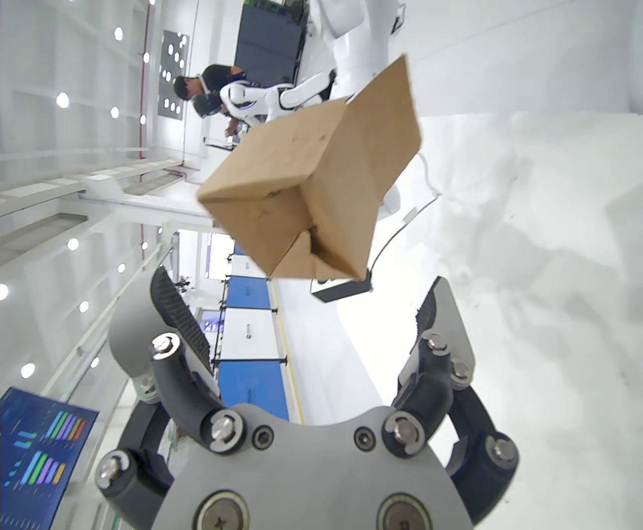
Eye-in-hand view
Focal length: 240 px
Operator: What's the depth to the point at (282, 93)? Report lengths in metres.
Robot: 2.08
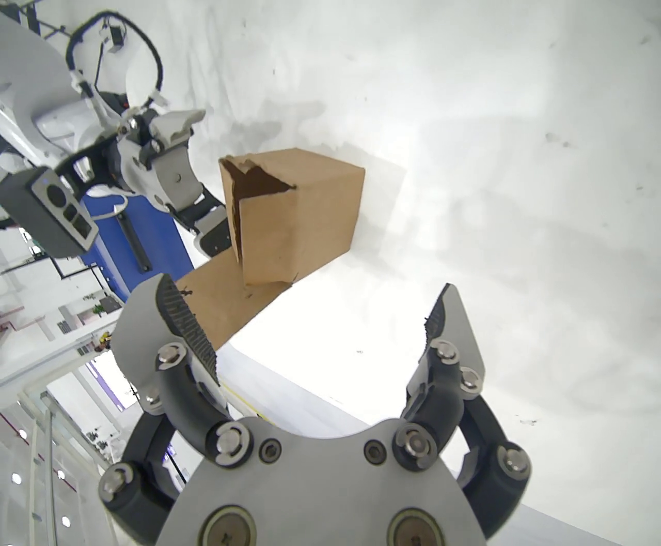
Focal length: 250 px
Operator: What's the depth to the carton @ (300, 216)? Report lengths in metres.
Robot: 0.17
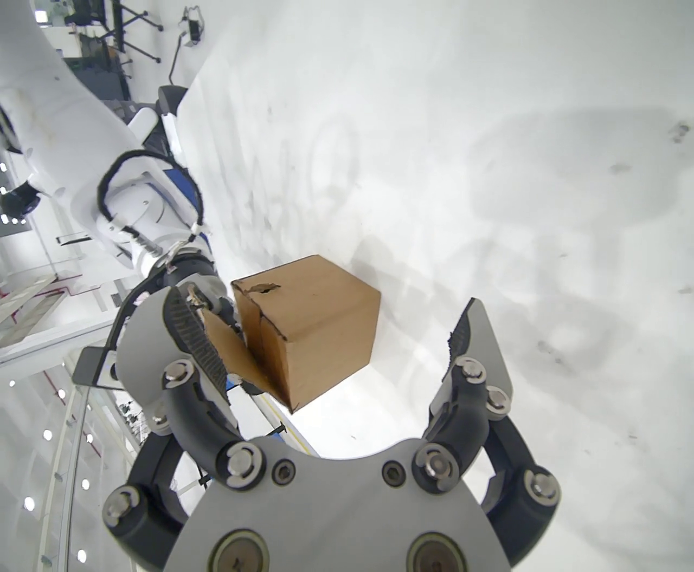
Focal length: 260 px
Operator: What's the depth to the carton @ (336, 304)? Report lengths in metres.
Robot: 0.18
